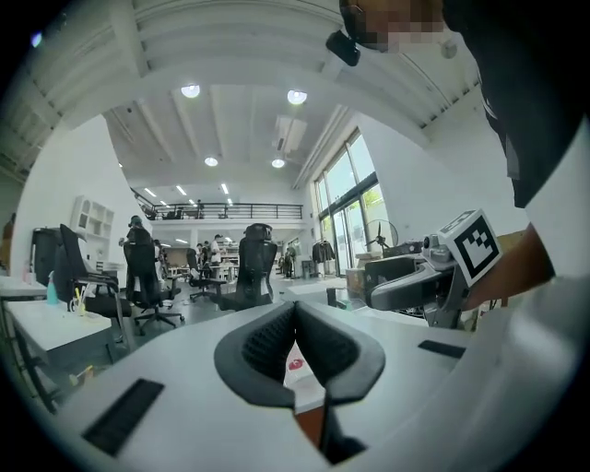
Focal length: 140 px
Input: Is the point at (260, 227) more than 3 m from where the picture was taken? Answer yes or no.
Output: no
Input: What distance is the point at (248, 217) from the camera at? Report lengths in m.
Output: 6.68
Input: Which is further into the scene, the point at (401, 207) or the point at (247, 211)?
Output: point at (247, 211)
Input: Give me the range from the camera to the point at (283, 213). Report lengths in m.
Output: 7.19
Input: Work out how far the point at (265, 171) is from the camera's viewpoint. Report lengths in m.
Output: 7.00
